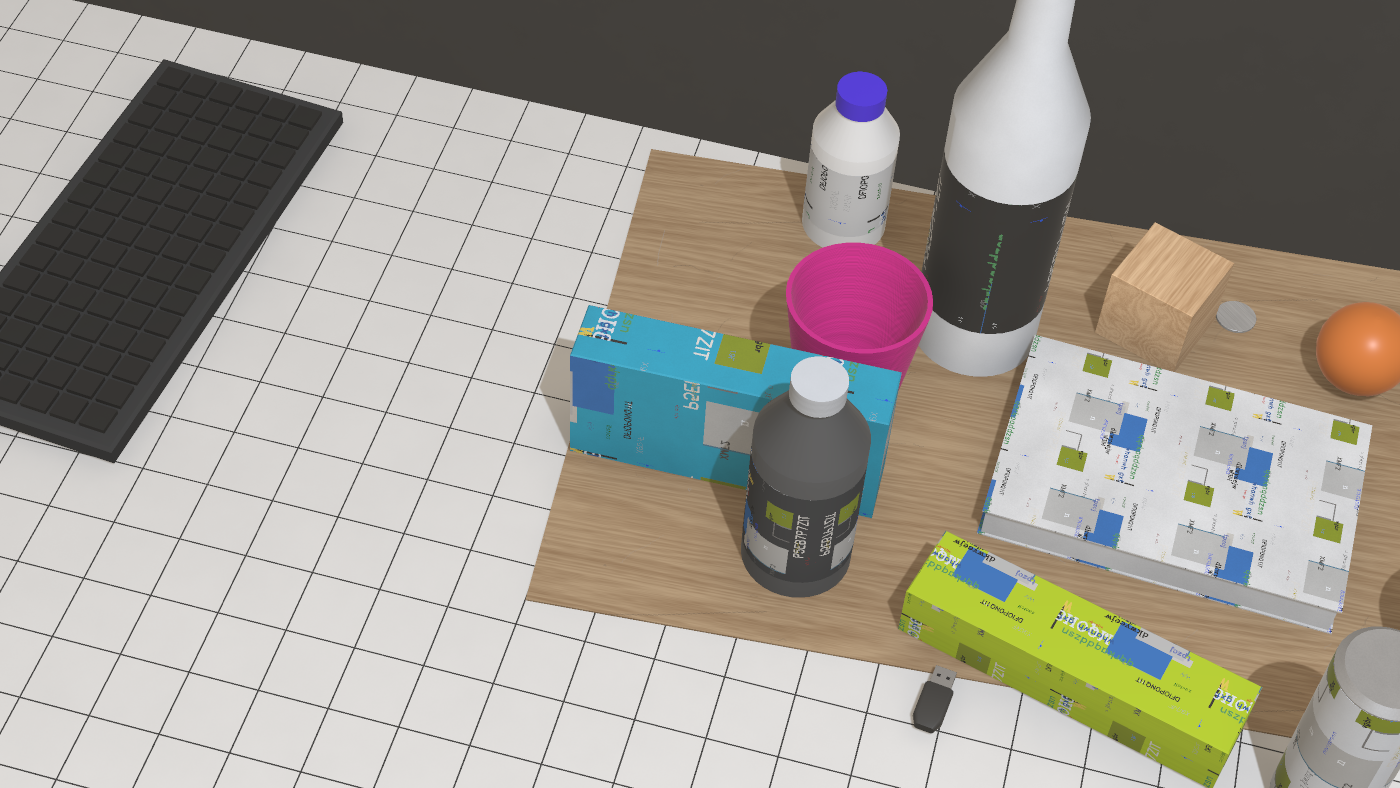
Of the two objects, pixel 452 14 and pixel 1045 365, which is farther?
pixel 452 14

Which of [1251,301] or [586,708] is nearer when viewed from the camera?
[586,708]

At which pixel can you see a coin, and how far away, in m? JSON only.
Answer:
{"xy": [1236, 317], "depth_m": 1.365}

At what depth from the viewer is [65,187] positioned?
1375mm

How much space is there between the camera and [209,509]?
124.3 cm

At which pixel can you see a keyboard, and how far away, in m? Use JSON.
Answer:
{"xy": [146, 251], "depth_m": 1.343}

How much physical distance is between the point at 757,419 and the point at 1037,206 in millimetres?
203

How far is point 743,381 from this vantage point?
120.3cm

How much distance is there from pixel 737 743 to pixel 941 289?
0.302 m

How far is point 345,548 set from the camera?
1230 millimetres

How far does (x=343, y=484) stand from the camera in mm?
1258

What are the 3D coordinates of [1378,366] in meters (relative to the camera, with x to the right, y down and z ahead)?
(0.400, -0.016, 1.293)

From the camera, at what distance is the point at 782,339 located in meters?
1.340

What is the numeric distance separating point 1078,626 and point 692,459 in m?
0.239

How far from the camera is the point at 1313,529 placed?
124.0cm

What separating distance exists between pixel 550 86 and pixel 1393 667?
3.454ft

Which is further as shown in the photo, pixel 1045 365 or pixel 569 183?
pixel 569 183

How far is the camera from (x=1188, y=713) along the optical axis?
114.1 centimetres

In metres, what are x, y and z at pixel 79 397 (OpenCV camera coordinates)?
(-0.360, 0.002, 1.271)
